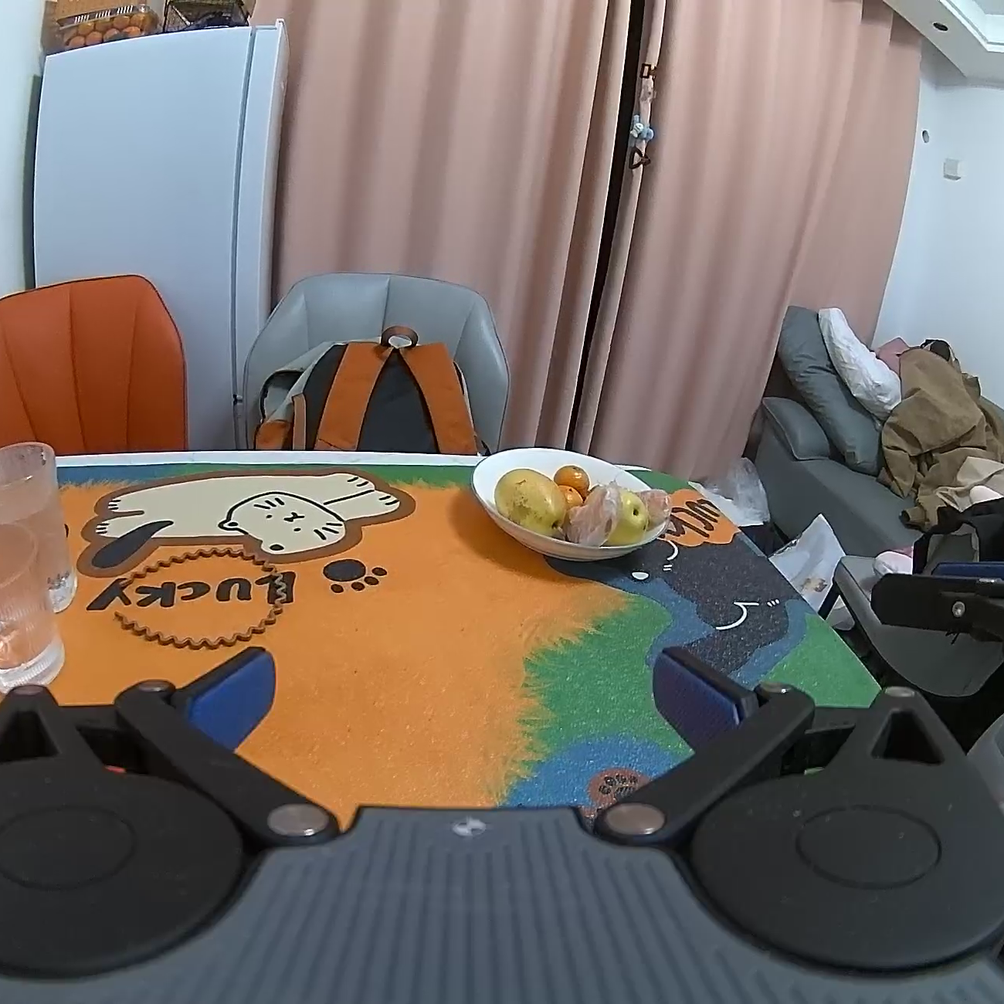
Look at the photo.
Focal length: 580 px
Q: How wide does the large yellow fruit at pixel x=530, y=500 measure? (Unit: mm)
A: roughly 70 mm
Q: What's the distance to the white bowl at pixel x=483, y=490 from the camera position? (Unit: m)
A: That's 0.567 m.
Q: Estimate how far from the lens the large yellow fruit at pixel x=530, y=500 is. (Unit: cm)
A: 52.0 cm, roughly.
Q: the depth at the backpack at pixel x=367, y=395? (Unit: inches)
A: 35.3 in from the camera.
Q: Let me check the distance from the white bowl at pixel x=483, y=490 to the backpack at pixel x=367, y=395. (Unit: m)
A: It comes to 0.407 m.
